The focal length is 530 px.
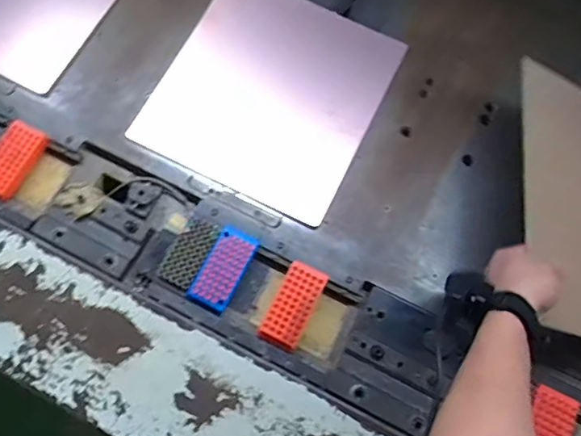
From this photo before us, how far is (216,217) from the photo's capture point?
2.566 feet

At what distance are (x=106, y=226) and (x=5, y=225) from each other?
13.4cm

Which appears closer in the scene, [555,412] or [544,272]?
[544,272]

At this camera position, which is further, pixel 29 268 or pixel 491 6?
pixel 491 6

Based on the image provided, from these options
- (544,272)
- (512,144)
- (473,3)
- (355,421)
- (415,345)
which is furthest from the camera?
(473,3)

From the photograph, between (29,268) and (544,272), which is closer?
(544,272)

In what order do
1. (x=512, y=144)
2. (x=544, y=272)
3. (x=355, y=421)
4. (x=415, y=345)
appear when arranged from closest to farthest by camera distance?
(x=544, y=272), (x=355, y=421), (x=415, y=345), (x=512, y=144)

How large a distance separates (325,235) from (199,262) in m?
0.19

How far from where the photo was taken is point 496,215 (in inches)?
32.77

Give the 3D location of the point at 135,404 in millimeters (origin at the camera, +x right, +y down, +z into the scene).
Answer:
(-192, 229, 643)

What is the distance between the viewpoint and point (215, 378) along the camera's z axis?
65.5 cm

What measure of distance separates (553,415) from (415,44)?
73.3 centimetres

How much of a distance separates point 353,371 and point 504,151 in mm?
419

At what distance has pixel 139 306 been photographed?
0.68m

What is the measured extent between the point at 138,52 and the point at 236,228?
1.195 feet

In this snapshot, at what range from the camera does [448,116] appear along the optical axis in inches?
34.64

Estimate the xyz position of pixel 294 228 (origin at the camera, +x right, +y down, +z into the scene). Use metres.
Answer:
(0.006, 0.016, 0.782)

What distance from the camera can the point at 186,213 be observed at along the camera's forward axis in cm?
79.4

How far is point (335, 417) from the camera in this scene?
0.65m

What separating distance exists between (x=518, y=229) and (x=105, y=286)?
2.023 feet

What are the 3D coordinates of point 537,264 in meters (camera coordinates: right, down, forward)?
(0.270, 0.051, 0.593)

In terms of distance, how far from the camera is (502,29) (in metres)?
0.97

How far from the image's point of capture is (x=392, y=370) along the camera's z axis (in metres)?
0.72
